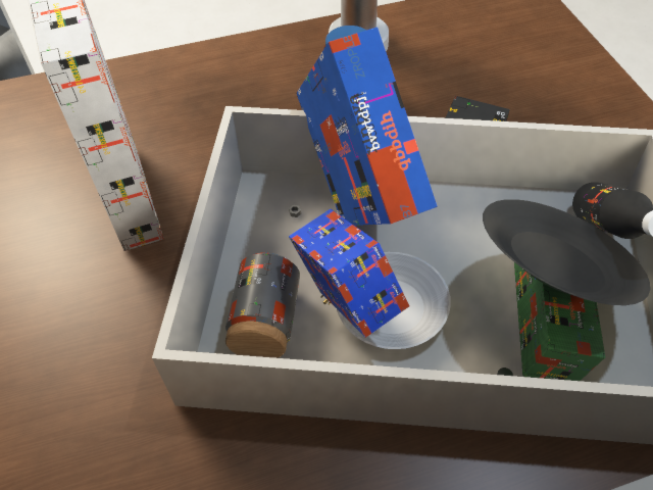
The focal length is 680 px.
1. Quick one: depth of the jar at (262, 306)? I need it in cm.
80.5
2. What depth does the camera see the plate at (565, 252) at? I need it in cm.
81.7
3. Range to the box at (95, 116)? I need it in cm.
78.0
4. Quick one: depth of the spot at pixel (246, 349)? I need it in cm.
82.4
5. Need depth of the spot at pixel (192, 237) from the camera. I need it in cm.
82.3
